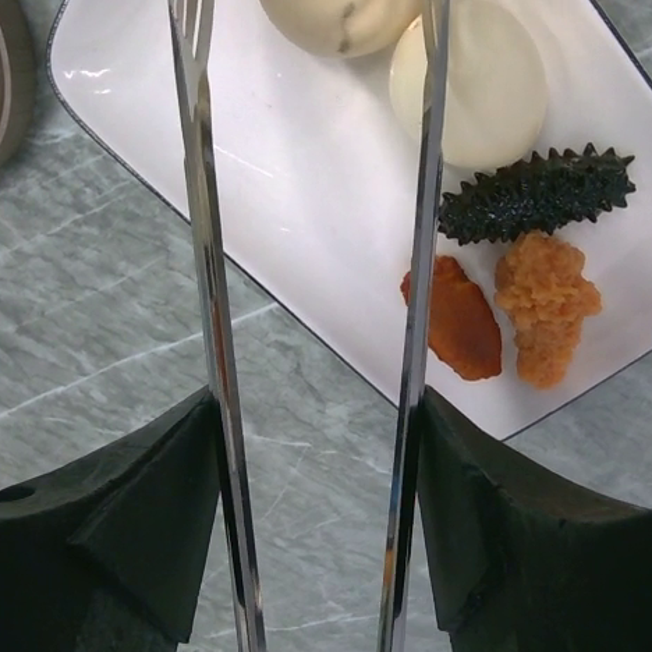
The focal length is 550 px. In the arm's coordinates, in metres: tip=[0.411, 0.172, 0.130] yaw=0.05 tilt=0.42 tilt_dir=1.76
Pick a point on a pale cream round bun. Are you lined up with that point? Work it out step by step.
Pale cream round bun: at (353, 25)
Where the gripper would land: (342, 263)
Offset right in the picture ≈ 0.005 m
Offset up in the picture ≈ 0.091 m
Picture right, in the arm's axes = (cos(yaw), sin(yaw)) = (cos(0.05), sin(0.05)) = (0.999, 0.050)
Picture up, in the arm's axes = (-sin(yaw), cos(yaw)) = (-0.050, 0.999)
Move = offset right × picture right + offset up × picture up = 0.005 × (0.999, 0.050) + 0.091 × (-0.050, 0.999) = (0.000, 0.091) m
Target = tip + move = (0.411, 0.172) + (0.000, 0.091) = (0.411, 0.263) m
Length of the move = √(0.000² + 0.091²) = 0.091 m
Lined up (within 0.02 m)? 0.091 ≥ 0.02, so no
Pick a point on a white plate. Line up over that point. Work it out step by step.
White plate: at (316, 162)
Where the gripper would land: (342, 263)
Offset right in the picture ≈ -0.011 m
Offset up in the picture ≈ 0.043 m
Picture right, in the arm's axes = (cos(yaw), sin(yaw)) = (cos(0.05), sin(0.05)) = (0.999, 0.050)
Picture up, in the arm's axes = (-sin(yaw), cos(yaw)) = (-0.050, 0.999)
Move = offset right × picture right + offset up × picture up = -0.011 × (0.999, 0.050) + 0.043 × (-0.050, 0.999) = (-0.013, 0.042) m
Target = tip + move = (0.411, 0.172) + (-0.013, 0.042) = (0.398, 0.214) m
Length of the move = √((-0.013)² + 0.042²) = 0.044 m
Lined up to begin with (within 0.02 m)? 0.044 ≥ 0.02, so no
